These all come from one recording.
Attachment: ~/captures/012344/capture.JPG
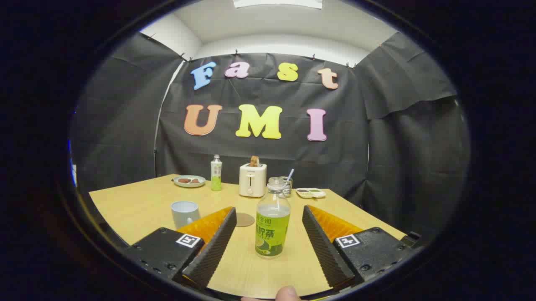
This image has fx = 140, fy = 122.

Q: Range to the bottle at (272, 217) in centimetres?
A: 18.3 centimeters
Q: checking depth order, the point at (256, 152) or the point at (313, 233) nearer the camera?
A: The point at (313, 233)
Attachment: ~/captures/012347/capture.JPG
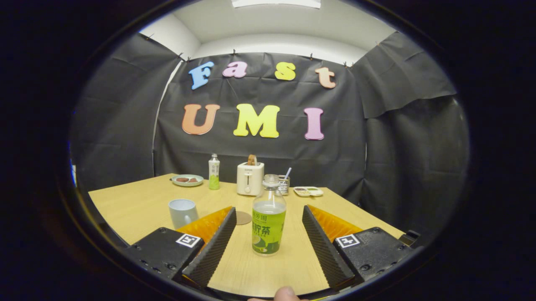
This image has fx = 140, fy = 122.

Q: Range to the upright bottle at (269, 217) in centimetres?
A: 18.5 centimeters
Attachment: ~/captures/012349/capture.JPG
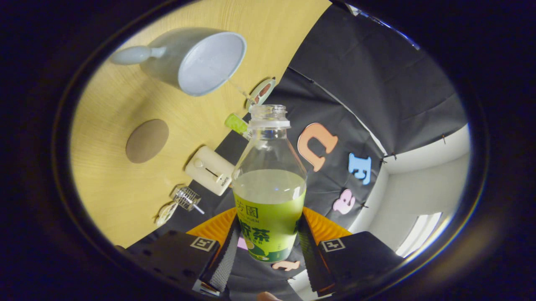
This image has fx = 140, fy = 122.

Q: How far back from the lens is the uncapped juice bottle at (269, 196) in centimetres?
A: 8.5 centimeters
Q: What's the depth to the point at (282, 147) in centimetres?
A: 9.6 centimeters
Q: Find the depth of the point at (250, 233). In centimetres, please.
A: 9.8 centimeters
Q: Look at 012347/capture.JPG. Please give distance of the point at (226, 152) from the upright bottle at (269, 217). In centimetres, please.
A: 83.6 centimeters
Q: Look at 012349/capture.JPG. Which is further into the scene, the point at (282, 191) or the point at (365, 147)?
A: The point at (365, 147)
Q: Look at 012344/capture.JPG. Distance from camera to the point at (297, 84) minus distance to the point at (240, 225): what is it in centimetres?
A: 66.1 centimeters
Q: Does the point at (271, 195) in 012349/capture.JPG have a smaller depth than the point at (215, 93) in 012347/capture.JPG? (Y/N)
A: Y
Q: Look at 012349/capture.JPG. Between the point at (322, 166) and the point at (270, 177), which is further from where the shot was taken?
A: The point at (322, 166)
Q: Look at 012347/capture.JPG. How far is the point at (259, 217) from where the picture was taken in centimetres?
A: 18.8 centimeters
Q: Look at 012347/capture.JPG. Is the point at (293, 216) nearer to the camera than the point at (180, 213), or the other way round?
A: The point at (180, 213)
